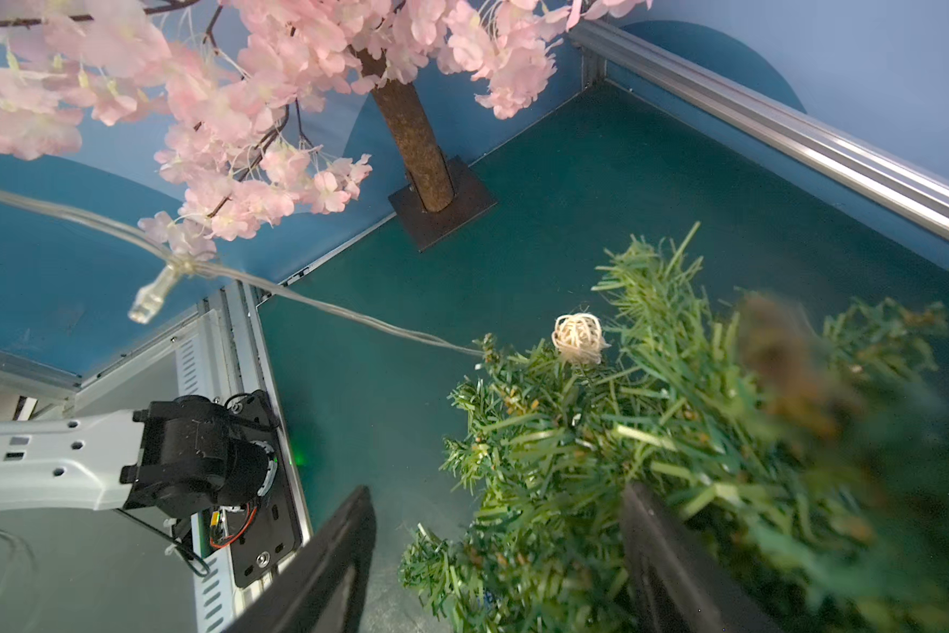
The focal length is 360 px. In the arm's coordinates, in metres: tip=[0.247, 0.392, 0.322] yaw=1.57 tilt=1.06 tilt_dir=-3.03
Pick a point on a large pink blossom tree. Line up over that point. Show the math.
Large pink blossom tree: pixel (92, 55)
Going straight down, the gripper lands at: (551, 550)
Gap right in the image ≈ -0.232 m
Gap up in the image ≈ 0.220 m
Image right, in the arm's axes = (cos(yaw), sin(yaw)) = (cos(1.57), sin(1.57)) = (0.001, 1.000)
Image up, in the arm's axes = (-sin(yaw), cos(yaw)) = (-1.000, 0.001)
Move = gap right × image right + gap up × image up = -0.232 × (0.001, 1.000) + 0.220 × (-1.000, 0.001) = (-0.220, -0.232) m
New position = tip + move = (0.247, 0.392) + (-0.220, -0.232) = (0.027, 0.160) m
Length of the move = √((-0.220)² + (-0.232)²) = 0.320 m
Lined up before the move (within 0.02 m)? 0.320 ≥ 0.02, so no
